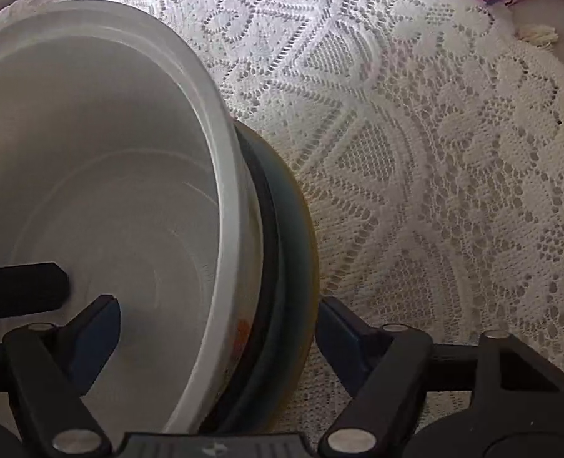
Input: Need depth of pixel column 49, row 48 from the camera. (in mm)
Output: about 114 millimeters
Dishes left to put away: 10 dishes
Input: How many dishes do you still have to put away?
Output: You still have 10 dishes to put away.
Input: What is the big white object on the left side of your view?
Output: Bowl
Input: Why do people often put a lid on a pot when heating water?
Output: A lid keeps the heat in, so the water boils faster.
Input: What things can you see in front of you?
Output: Stacked dishes, a lace tablecloth and gripper fingers
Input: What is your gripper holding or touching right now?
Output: Your gripper's fingers are on either side of the stacked dishes' rims, but it isn't clear whether they are gripping them.
Input: is the camera less than 110 millimeters away from the white bowl at column 59, row 173
Yes or no?
Output: no
